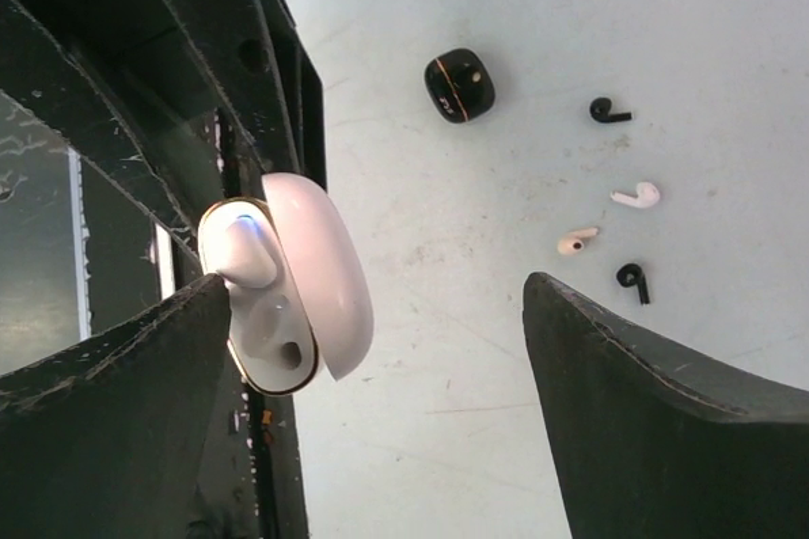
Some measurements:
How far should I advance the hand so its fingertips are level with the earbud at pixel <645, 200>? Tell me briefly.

About 18.9 centimeters along the axis.

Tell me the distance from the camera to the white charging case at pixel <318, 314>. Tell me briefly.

Looks like 13.1 centimeters.

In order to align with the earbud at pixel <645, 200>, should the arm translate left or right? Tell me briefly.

It's right for the earbud at pixel <645, 200>.

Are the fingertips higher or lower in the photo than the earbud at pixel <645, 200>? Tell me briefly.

In the photo, the fingertips appear lower than the earbud at pixel <645, 200>.

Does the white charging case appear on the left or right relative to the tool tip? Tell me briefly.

Left, I think.

